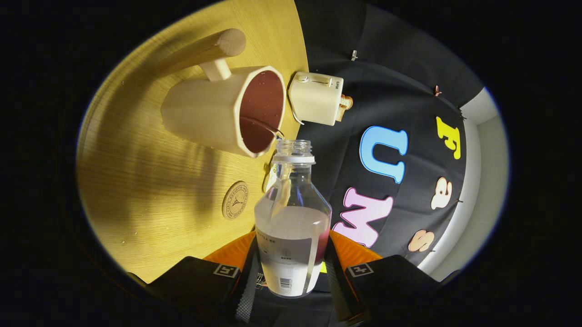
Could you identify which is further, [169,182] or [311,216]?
[169,182]

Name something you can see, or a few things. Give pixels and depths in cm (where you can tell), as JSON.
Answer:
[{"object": "cream toaster", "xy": [315, 97], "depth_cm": 38.1}, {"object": "cream cup", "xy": [213, 113], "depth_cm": 7.3}, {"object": "clear plastic bottle", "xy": [292, 213]}, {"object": "round wooden table", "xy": [137, 172]}, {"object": "straight wooden handle", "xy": [205, 52]}, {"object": "round wooden coaster", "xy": [235, 200], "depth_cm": 25.9}]

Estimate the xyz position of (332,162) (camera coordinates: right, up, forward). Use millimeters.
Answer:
(183, 38, 735)

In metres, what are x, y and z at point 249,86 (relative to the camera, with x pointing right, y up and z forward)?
(-0.041, 0.085, 0.111)

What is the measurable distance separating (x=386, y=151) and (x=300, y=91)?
602 millimetres

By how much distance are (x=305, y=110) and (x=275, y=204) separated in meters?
0.453

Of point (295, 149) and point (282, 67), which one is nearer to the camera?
point (295, 149)

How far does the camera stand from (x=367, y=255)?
8.2 centimetres

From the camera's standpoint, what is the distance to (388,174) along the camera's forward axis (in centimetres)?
68.8

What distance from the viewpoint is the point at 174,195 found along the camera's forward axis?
131 millimetres

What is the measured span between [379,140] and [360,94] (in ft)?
1.176

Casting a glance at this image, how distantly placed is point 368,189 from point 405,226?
397 mm

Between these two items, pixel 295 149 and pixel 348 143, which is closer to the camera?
pixel 295 149

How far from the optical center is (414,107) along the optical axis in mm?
693

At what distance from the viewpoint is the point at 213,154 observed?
0.654 ft

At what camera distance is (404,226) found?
2.121ft

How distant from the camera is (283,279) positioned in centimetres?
9.5

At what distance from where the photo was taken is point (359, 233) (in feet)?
2.238
